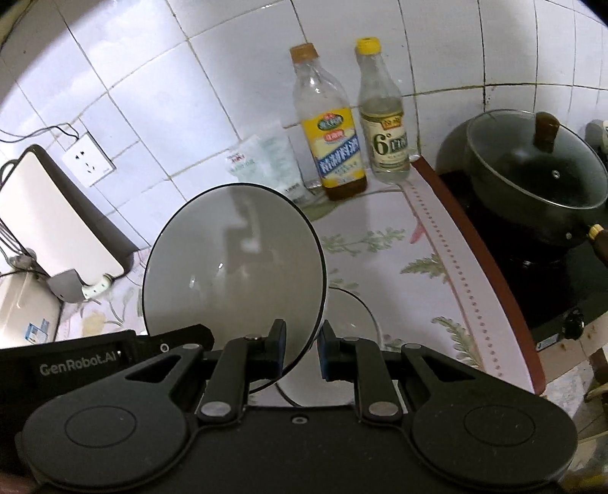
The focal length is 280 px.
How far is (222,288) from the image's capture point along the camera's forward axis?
0.587 ft

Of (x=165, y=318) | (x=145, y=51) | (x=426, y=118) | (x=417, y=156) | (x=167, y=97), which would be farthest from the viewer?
(x=417, y=156)

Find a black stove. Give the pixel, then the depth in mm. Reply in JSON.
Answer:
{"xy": [532, 273], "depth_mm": 321}

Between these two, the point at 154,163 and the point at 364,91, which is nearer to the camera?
the point at 364,91

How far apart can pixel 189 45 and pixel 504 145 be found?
0.512 m

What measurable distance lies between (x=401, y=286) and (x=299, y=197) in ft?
0.756

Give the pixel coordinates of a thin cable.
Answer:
[37, 133]

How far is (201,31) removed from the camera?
27.2 cm

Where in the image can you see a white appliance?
(57, 212)

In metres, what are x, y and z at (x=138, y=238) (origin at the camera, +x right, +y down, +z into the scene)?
(-0.361, -0.057, 0.562)

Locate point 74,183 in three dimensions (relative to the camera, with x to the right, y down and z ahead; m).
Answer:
(-0.445, -0.159, 0.412)

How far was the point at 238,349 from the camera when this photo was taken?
0.291 feet

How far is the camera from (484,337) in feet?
0.899

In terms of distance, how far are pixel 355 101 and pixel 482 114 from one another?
217 millimetres

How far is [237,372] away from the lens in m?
0.074

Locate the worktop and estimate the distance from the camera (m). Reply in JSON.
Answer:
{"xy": [380, 224], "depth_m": 0.418}

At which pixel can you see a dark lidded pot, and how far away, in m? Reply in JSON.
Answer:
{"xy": [532, 171], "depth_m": 0.354}

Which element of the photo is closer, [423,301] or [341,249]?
[423,301]

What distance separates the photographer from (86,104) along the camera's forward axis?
1.001ft

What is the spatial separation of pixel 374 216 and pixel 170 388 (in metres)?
0.412

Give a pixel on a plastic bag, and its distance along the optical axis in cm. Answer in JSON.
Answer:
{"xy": [265, 163], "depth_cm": 43.4}

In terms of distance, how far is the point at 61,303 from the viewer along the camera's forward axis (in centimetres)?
59.7

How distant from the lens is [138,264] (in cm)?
55.4
